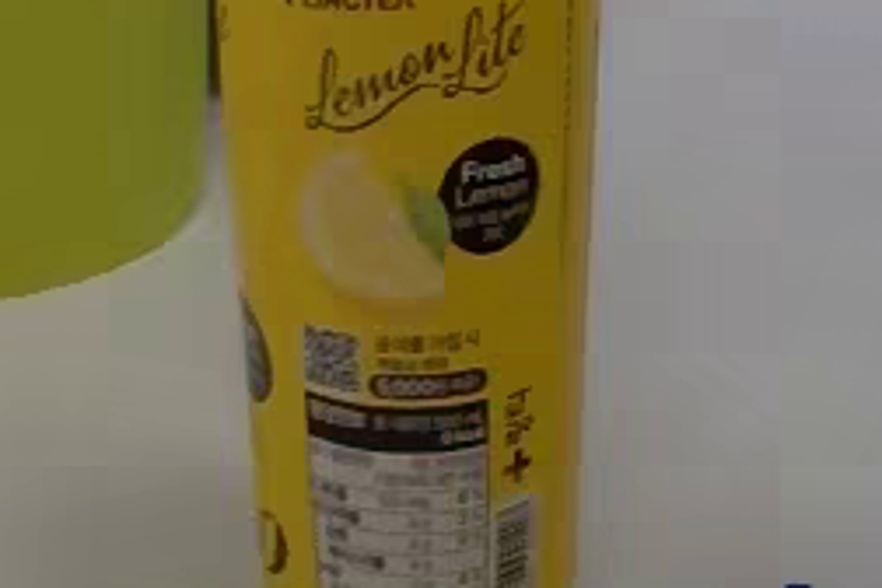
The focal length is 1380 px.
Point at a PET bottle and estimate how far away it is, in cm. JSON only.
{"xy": [411, 173], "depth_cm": 21.3}
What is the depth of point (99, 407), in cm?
38.4
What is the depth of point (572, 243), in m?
0.230
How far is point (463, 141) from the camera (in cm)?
21.0
